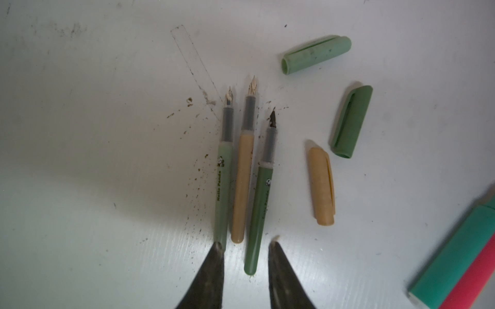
Image up/down needed from the tool axis for the sage cap: up
gripper lateral delta to the sage cap: right: 0.06 m
gripper advance to level with the sage cap: 0.09 m
